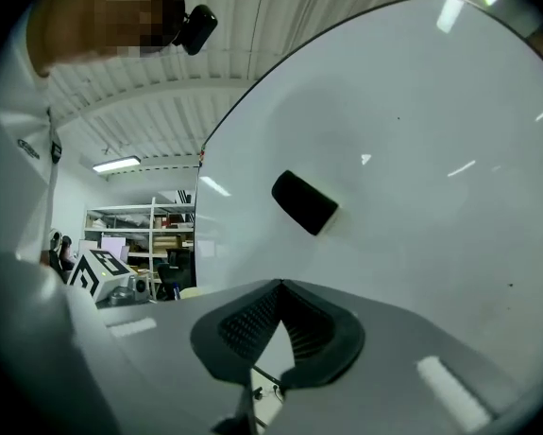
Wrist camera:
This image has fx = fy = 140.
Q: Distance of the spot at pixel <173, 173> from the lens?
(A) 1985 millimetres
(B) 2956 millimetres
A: (B) 2956 millimetres
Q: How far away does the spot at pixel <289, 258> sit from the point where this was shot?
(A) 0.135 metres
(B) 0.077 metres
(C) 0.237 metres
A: (C) 0.237 metres
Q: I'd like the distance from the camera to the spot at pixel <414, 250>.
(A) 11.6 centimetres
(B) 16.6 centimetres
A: (A) 11.6 centimetres
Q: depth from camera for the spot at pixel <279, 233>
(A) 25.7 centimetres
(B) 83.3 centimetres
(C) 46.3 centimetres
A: (A) 25.7 centimetres
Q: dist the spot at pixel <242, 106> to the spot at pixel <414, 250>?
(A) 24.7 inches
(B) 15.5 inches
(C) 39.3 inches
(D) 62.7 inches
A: (A) 24.7 inches
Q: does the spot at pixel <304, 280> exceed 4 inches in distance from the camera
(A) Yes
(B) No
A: (A) Yes
